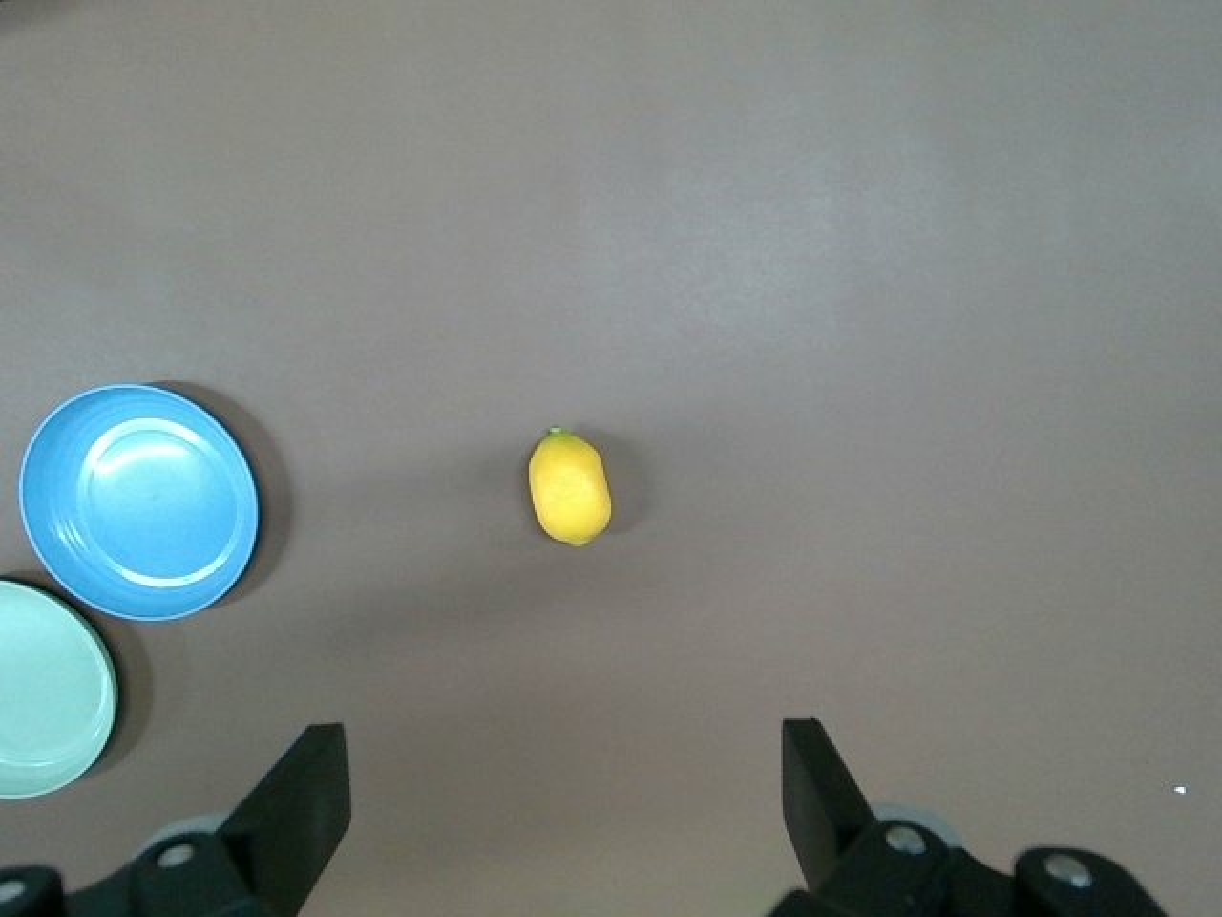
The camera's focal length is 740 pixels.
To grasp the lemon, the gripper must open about 59 mm.
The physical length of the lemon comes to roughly 89 mm.
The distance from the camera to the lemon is 536 mm.
